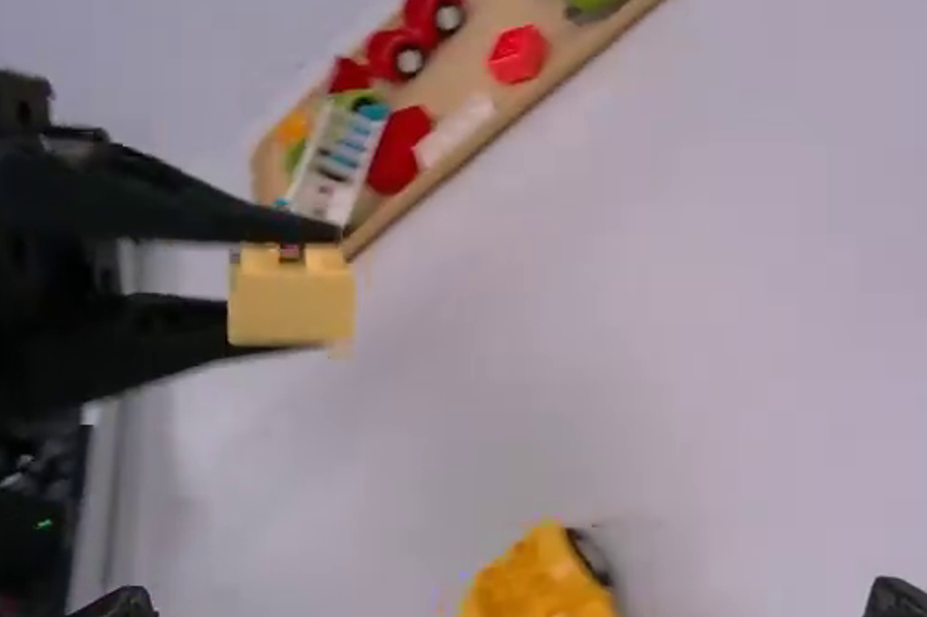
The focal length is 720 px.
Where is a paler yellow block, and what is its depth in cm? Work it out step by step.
Position in the image: (294, 295)
Endpoints: (229, 295), (354, 295)
Apparent span = 354 - 229 = 125 px
Actual span ≈ 3.1 cm
Distance = focal length × actual span / apparent span = 720 × 3.1 / 125 = 17.9 cm
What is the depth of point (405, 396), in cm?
41.5
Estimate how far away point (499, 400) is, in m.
0.37
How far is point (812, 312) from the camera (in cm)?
29.6
